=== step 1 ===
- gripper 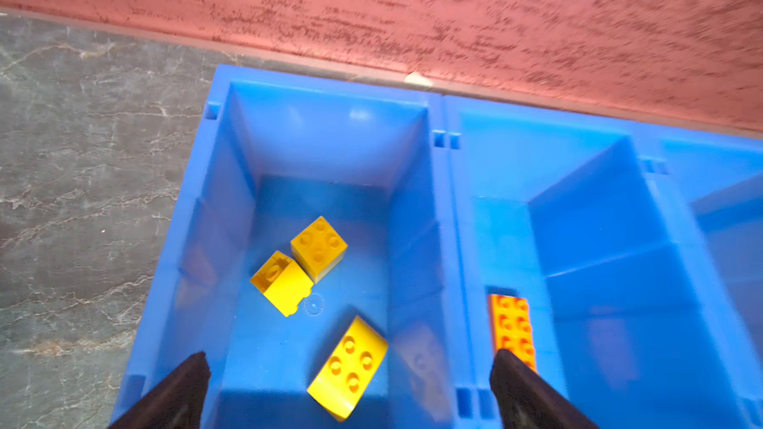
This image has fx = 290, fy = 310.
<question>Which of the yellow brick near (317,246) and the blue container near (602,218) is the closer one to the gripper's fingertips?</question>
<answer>yellow brick</answer>
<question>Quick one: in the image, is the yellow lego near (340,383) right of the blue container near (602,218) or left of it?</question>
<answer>left</answer>
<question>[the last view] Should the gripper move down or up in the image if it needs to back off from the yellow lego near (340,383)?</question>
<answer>up</answer>
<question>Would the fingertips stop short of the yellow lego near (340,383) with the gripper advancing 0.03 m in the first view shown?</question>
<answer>Yes</answer>
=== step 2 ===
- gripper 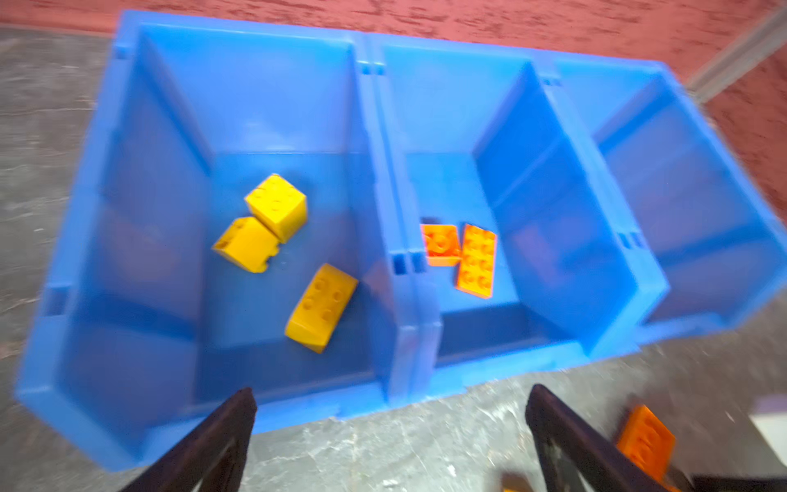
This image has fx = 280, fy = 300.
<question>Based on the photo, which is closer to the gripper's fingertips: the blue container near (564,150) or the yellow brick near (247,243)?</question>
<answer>yellow brick</answer>
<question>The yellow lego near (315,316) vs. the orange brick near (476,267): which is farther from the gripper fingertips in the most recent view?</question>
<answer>orange brick</answer>
